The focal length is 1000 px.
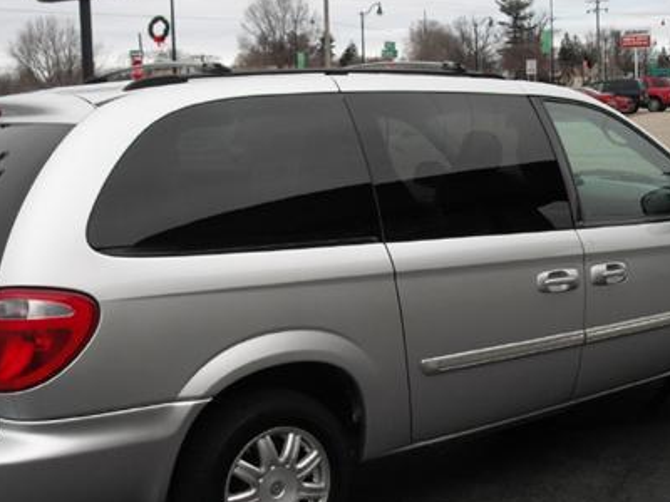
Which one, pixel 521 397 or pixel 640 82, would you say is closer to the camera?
pixel 521 397

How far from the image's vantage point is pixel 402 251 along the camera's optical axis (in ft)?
11.9

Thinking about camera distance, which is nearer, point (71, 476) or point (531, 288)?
point (71, 476)

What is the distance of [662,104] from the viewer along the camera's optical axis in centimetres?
5010

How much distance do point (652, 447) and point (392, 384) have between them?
1.70 meters

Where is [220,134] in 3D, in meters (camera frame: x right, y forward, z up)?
(-0.39, 3.40, 0.40)

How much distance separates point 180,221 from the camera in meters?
3.18

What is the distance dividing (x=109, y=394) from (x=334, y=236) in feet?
3.19

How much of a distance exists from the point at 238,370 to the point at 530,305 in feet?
4.46

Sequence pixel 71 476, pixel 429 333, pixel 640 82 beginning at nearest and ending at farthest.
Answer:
pixel 71 476 → pixel 429 333 → pixel 640 82

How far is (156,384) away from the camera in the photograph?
3.05 metres

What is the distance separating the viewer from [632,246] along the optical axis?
4414mm

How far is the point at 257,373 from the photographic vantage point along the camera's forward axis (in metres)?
3.31

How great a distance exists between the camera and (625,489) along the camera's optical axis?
416cm

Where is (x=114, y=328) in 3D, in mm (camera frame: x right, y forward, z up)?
(-657, 2967, -232)

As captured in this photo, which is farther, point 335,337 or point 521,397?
point 521,397

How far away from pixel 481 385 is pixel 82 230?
5.58ft

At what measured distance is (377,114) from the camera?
12.4 ft

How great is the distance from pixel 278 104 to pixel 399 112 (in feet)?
1.78

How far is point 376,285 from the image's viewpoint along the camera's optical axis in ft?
11.6

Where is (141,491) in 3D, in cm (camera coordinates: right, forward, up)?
(-60, 310, -75)

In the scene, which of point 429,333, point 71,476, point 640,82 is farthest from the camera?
point 640,82

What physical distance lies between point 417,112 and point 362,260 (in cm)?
75
